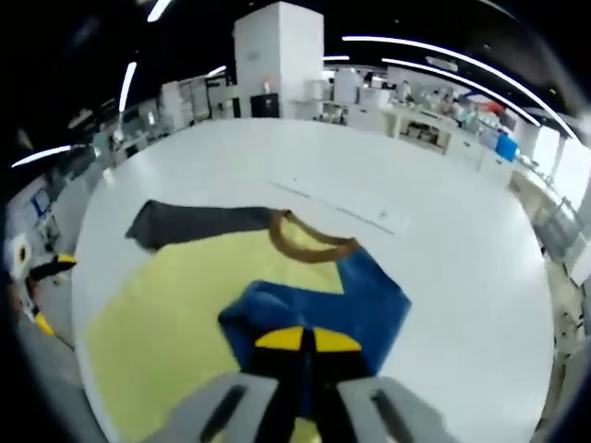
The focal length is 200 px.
depth from camera for pixel (x=356, y=321)
Reply in plain English. Answer: Relative to the camera, pixel (x=356, y=321) sits at a depth of 7.3 inches.
How far is the thin white strip at pixel (x=341, y=203) away from pixel (x=356, y=321)? Reply in plain English. Answer: The 3D distance between the thin white strip at pixel (x=341, y=203) and pixel (x=356, y=321) comes to 8.5 inches.
Distance between pixel (x=384, y=125) and pixel (x=393, y=346) please
Reply in plain English. Answer: The distance of pixel (x=384, y=125) from pixel (x=393, y=346) is about 94.5 inches.
quick q: the thin white strip at pixel (x=341, y=203) farther from cam than pixel (x=180, y=317)? Write 1 for yes and 0 for no. Answer: 1
Estimate how far from the lens pixel (x=384, y=125) is. Reply in plain English. Answer: The estimated depth of pixel (x=384, y=125) from the camera is 74.2 inches.
